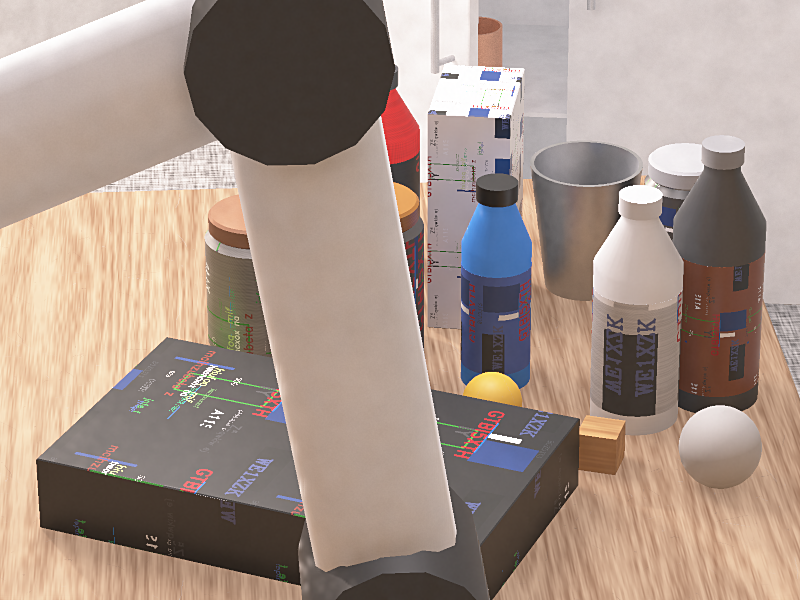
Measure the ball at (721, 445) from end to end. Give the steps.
Physical size ≈ 5.6 cm
Endpoints: (691, 476), (749, 418)
Size in the image = sqrt((749 - 691)^2 + (476 - 418)^2) = 82 px
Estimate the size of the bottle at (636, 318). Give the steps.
Physical size ≈ 17.9 cm
Endpoints: (633, 434), (640, 185)
Size in the image = sqrt((640 - 633)^2 + (434 - 185)^2) = 249 px
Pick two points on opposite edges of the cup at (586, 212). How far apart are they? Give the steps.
Physical size ≈ 12.4 cm
Endpoints: (586, 141), (586, 300)
Size in the image = 300 - 141 = 159 px
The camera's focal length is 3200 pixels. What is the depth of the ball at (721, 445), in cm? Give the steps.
Distance from the camera = focal length * physical size / size in the image = 3200 * 5.6 / 82 = 218.5 cm
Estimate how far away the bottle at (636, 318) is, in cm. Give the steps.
Distance from the camera = focal length * physical size / size in the image = 3200 * 17.9 / 249 = 230.0 cm
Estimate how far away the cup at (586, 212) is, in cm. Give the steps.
Distance from the camera = focal length * physical size / size in the image = 3200 * 12.4 / 159 = 249.6 cm
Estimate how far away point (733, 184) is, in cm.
222.6
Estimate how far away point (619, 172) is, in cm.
246.3
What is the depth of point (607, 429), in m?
2.211
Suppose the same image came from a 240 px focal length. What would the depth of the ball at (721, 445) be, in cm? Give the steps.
Distance from the camera = focal length * physical size / size in the image = 240 * 5.6 / 82 = 16.4 cm
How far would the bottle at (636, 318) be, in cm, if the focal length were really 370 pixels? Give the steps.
Distance from the camera = focal length * physical size / size in the image = 370 * 17.9 / 249 = 26.6 cm
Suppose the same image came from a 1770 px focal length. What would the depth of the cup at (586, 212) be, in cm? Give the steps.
Distance from the camera = focal length * physical size / size in the image = 1770 * 12.4 / 159 = 138.0 cm
